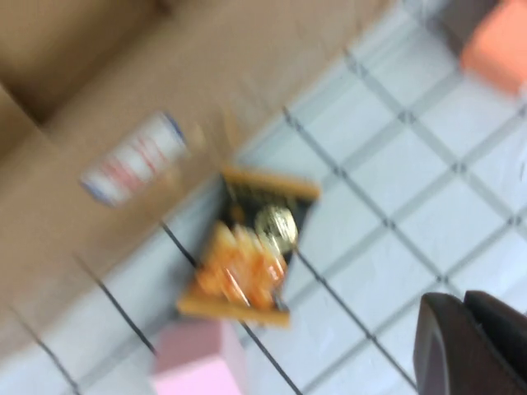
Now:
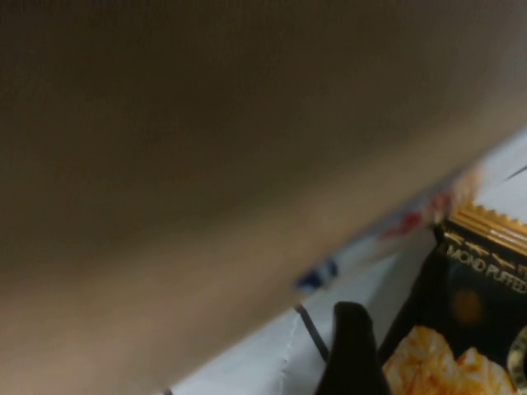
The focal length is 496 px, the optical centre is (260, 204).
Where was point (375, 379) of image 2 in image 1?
on the gripper
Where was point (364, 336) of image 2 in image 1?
on the gripper
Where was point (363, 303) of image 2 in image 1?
on the gripper
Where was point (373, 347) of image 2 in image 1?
on the gripper
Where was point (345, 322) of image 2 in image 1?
on the gripper
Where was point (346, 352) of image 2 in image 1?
on the gripper
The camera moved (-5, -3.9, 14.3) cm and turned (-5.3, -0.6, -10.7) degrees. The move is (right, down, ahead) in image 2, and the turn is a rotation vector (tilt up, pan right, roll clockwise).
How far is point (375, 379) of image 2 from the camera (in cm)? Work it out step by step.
Match in image 1: it moves with the camera, so can't triangulate
Depth ≈ 7.6 cm
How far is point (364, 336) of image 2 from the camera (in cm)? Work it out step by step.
Match in image 1: it moves with the camera, so can't triangulate
Depth ≈ 8.9 cm
